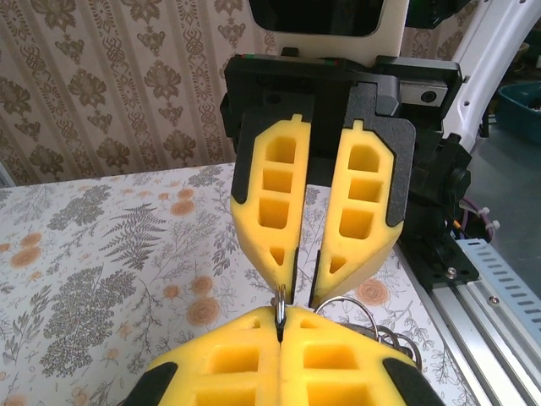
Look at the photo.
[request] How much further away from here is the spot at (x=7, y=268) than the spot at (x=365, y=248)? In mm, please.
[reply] 362 millimetres
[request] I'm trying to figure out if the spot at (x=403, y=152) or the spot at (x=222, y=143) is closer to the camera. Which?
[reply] The spot at (x=403, y=152)
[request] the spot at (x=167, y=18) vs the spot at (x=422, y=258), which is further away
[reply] The spot at (x=167, y=18)
